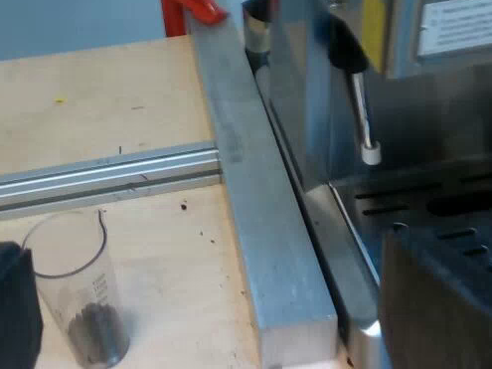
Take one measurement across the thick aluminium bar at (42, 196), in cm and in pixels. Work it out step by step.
Real size ≈ 3.7 cm
Edge pixels: (39, 170), (45, 212)
Size in the image = √((45 − 39)² + (212 − 170)²) = 42 px
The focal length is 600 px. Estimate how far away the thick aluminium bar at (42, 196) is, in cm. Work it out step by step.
Depth = focal length × real size ÷ size in the image = 600 × 3.7 ÷ 42 = 52.9 cm
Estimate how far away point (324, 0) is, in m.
0.328
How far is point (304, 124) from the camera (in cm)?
42.7
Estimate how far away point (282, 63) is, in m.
0.468
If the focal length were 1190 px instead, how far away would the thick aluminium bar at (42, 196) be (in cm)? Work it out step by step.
Depth = focal length × real size ÷ size in the image = 1190 × 3.7 ÷ 42 = 104.8 cm
